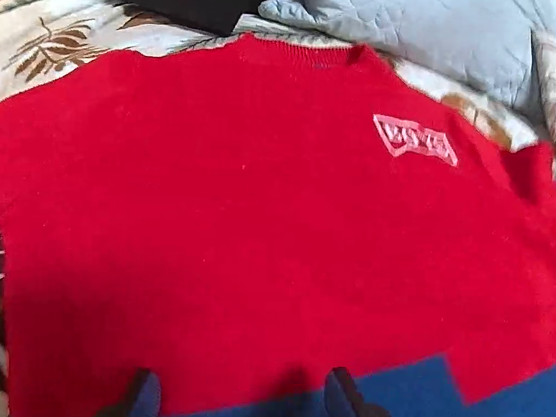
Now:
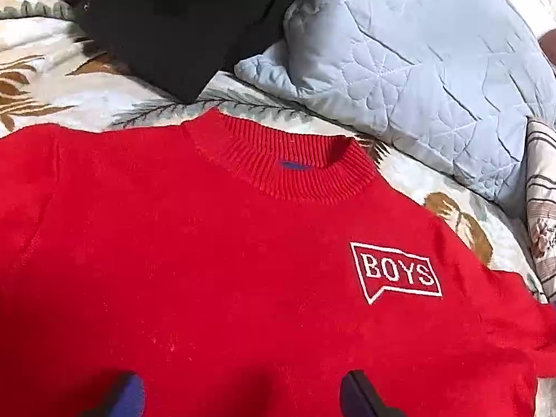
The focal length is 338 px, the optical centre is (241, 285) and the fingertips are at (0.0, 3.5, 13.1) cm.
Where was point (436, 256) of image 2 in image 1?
[451, 133]
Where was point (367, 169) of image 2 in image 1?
[381, 66]
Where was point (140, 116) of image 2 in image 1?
[189, 47]
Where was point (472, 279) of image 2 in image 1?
[487, 156]
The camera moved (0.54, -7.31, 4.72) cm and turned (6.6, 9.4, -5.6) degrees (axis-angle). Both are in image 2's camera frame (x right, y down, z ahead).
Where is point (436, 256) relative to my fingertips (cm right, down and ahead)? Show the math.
Same point in image 1: (451, 133)
Lens distortion: too large to triangulate
Depth by eye ≈ 26.1 cm
Right of the camera ≈ 17.1 cm
Down from the camera ≈ -2.6 cm
Offset = (right, down, depth) - fingertips = (17.1, -2.6, 26.1) - (0.0, 3.5, 13.1) = (17.1, -6.1, 13.0) cm
Is that point where the fingertips would close? no
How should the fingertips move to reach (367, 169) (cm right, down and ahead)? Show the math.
Same point in image 1: (381, 66)
Lens distortion: too large to triangulate
Depth by eye ≈ 25.5 cm
Right of the camera ≈ 10.4 cm
Down from the camera ≈ -9.6 cm
Offset = (right, down, depth) - fingertips = (10.4, -9.6, 25.5) - (0.0, 3.5, 13.1) = (10.4, -13.1, 12.4) cm
Is that point where the fingertips would close? no
